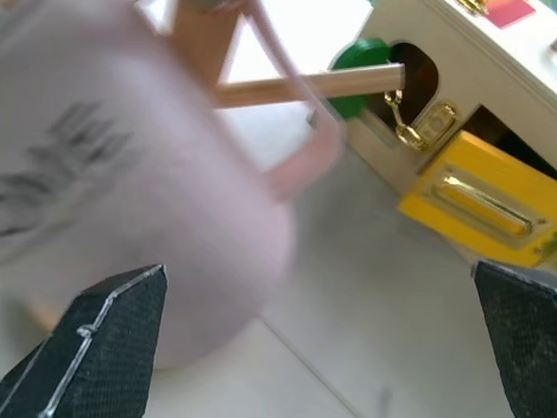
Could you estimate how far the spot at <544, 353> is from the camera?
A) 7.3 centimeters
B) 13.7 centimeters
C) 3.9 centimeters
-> A
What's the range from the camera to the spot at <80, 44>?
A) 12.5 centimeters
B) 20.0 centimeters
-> A
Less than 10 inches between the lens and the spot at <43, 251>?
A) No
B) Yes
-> B
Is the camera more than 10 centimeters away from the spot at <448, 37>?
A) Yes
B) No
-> A
